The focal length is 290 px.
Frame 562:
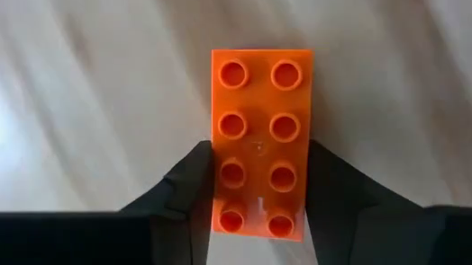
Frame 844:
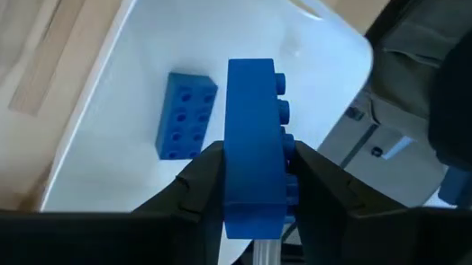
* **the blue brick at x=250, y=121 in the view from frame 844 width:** 23 mm
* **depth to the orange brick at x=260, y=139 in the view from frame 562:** 88 mm
